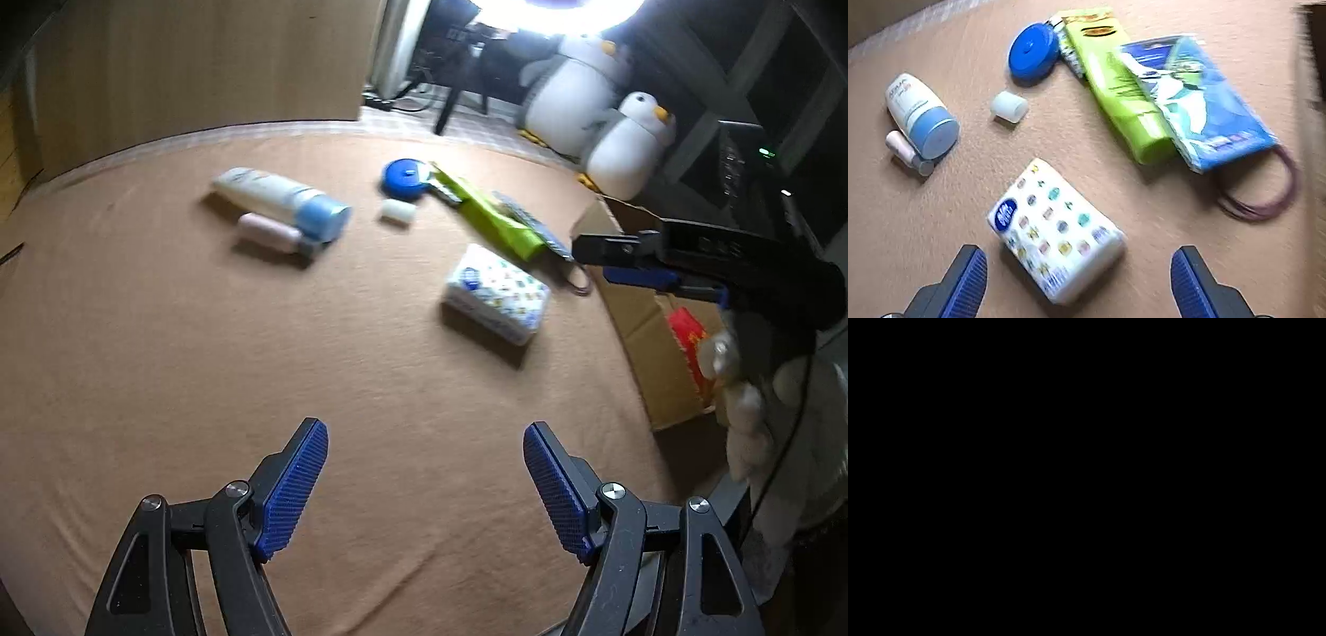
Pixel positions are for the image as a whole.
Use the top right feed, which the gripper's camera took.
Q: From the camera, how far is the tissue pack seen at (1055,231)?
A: 195 millimeters.
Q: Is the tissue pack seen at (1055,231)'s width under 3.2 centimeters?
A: Nope.
